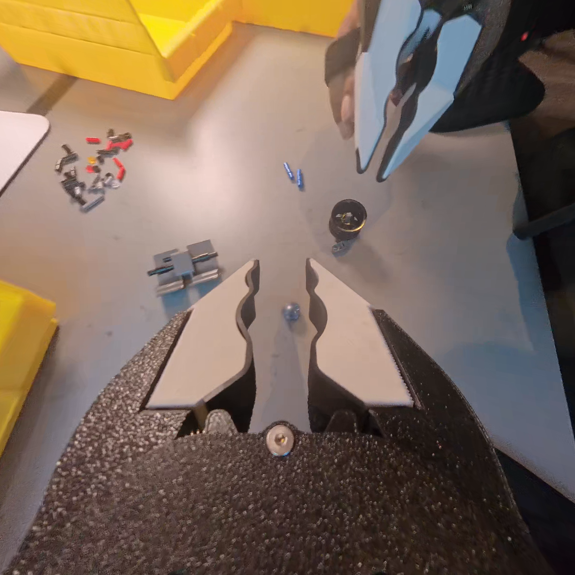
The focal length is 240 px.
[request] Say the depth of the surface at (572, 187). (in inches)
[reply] Approximately 7.9 in.
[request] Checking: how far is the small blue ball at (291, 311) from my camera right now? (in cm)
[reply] Roughly 20.7 cm.
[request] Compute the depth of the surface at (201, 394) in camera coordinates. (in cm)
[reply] I'd estimate 6.5 cm.
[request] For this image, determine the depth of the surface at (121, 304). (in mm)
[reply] I'd estimate 214 mm.
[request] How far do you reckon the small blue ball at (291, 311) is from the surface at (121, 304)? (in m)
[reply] Looks like 0.151 m.
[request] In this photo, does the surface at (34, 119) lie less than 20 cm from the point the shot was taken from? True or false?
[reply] false
